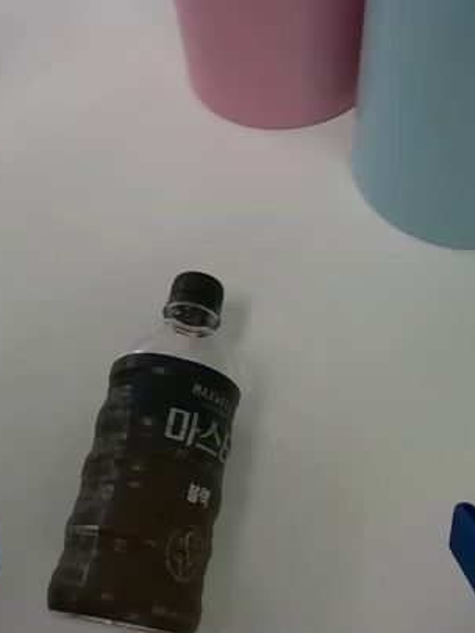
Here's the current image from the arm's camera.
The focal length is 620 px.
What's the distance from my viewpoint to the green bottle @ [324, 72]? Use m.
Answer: This photo doesn't show any green bottle.
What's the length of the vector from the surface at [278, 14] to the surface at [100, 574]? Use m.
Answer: 0.332 m
